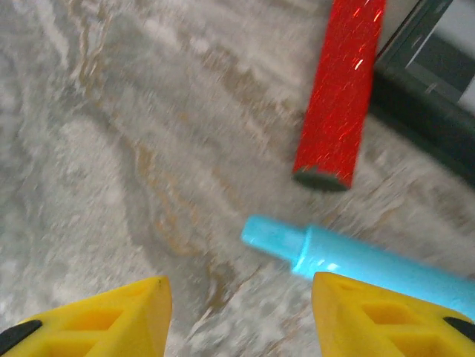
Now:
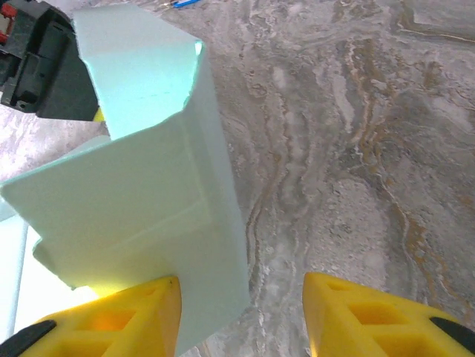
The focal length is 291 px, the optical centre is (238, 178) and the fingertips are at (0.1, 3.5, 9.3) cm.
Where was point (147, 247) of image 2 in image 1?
out of view
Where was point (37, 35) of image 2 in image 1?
out of view
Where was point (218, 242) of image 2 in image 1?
out of view
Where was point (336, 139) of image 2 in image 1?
[53, 77]
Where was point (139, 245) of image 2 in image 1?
out of view
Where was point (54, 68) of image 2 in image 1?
out of view
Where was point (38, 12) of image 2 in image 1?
out of view
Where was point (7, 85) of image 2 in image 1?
out of view
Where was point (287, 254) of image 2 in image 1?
[18, 224]
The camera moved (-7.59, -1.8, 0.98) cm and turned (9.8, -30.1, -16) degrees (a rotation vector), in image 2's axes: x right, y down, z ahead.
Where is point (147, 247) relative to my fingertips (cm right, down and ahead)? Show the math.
Same point in image 1: out of view, so can't triangulate
Depth ≈ 8.1 cm
Right of the camera = (x - centre x) · depth / focal length = (147 - 238) · 8.1 / 291 = -2.5 cm
Down from the camera = (y - centre y) · depth / focal length = (247 - 178) · 8.1 / 291 = 1.9 cm
Offset = (right, down, depth) - fingertips = (-2.5, 1.9, 8.1) - (0.1, 3.5, 9.3) = (-2.6, -1.6, -1.2) cm
If I closed now, would that point be between the fingertips? no
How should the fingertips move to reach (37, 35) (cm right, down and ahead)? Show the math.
Same point in image 1: out of view, so can't triangulate
Depth ≈ 17.7 cm
Right of the camera ≈ -12.4 cm
Down from the camera ≈ -8.8 cm
Offset = (right, down, depth) - fingertips = (-12.4, -8.8, 17.7) - (0.1, 3.5, 9.3) = (-12.5, -12.3, 8.4) cm
If I closed now, would that point be between the fingertips? no
